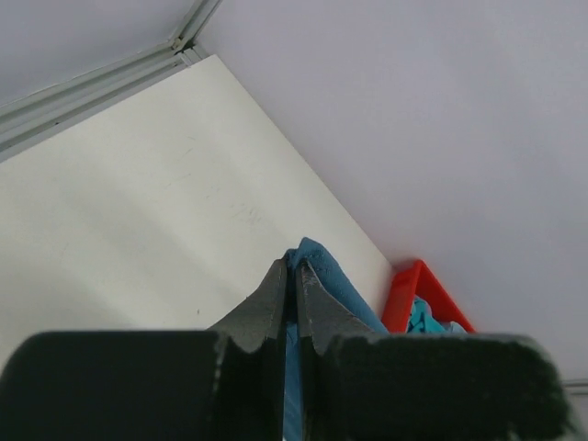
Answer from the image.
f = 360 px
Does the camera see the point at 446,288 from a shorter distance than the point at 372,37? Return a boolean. false
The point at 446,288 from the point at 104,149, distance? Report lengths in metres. 0.781 m
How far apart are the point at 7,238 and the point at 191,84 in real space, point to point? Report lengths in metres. 0.395 m
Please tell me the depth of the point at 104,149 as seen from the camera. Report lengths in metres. 0.491 m
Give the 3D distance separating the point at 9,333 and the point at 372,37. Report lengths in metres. 0.635 m
